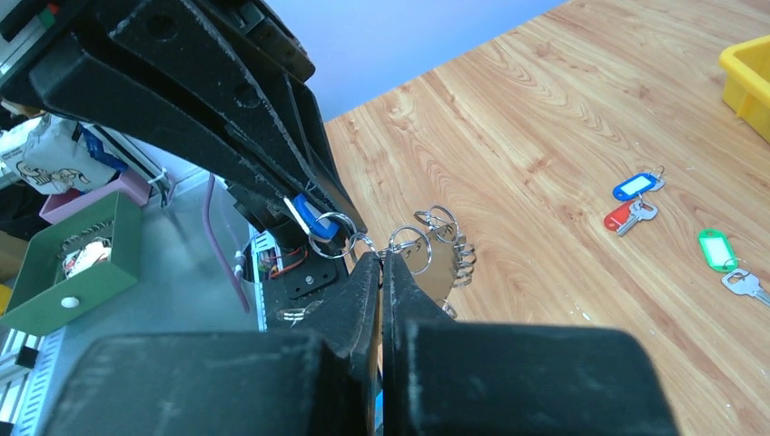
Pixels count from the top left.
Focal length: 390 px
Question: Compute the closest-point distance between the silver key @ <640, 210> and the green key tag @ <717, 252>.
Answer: 4.2 cm

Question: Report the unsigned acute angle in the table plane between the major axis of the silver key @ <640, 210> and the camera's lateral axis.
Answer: 38 deg

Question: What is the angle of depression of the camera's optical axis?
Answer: 48 deg

